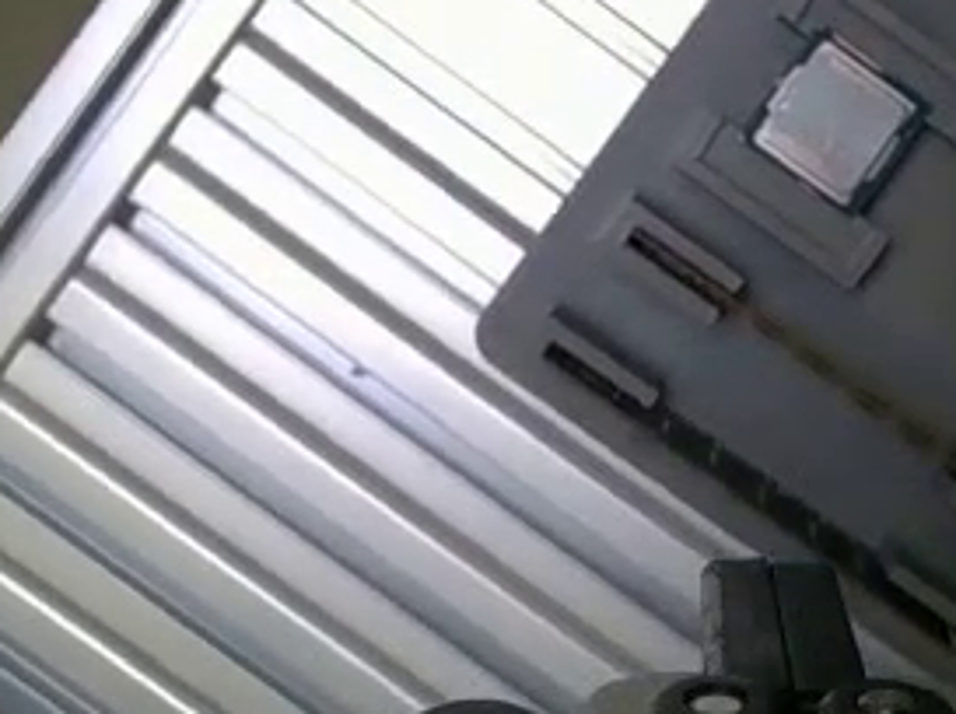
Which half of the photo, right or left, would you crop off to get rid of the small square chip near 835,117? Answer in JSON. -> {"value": "right"}
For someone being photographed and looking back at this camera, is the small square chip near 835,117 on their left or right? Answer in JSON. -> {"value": "left"}
